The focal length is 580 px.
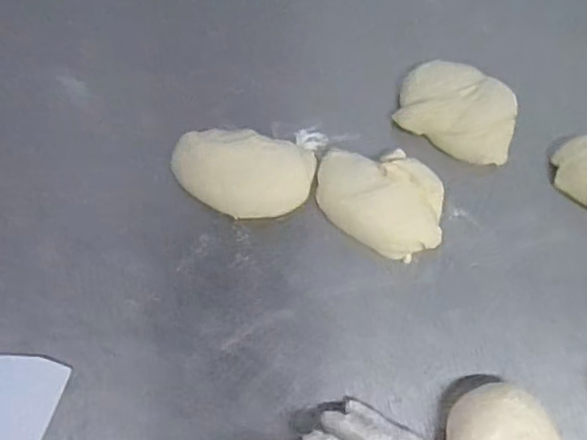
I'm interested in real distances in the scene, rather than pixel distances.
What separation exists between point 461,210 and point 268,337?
0.733 ft

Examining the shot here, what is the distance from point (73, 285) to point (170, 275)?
3.75 inches

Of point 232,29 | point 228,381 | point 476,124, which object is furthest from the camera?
point 232,29

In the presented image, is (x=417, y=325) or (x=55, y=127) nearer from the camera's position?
(x=417, y=325)

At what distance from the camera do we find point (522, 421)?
47.5 cm

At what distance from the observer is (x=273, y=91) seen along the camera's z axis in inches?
25.15

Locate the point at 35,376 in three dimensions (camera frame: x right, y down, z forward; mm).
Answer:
(-233, 141, 511)

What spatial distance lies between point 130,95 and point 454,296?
1.279ft

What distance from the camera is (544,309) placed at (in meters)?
0.548

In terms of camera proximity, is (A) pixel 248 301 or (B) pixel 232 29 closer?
(A) pixel 248 301

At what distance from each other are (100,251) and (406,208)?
0.976 ft

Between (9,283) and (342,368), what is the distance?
0.328m

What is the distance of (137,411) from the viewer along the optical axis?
507 millimetres

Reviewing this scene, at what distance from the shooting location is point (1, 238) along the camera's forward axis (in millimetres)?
559

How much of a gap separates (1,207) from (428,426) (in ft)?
1.502

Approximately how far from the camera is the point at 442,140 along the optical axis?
0.581 meters

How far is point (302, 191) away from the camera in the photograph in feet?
1.813

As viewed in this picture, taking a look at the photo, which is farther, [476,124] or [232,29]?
[232,29]

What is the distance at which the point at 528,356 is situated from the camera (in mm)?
536

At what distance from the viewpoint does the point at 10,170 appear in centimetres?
57.6

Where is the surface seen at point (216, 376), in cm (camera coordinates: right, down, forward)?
(-7.0, 14.2, 51.8)

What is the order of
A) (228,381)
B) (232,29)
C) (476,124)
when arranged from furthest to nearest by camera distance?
(232,29) > (476,124) > (228,381)

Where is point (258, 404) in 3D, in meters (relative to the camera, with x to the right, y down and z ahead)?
(-0.031, 0.162, 0.506)
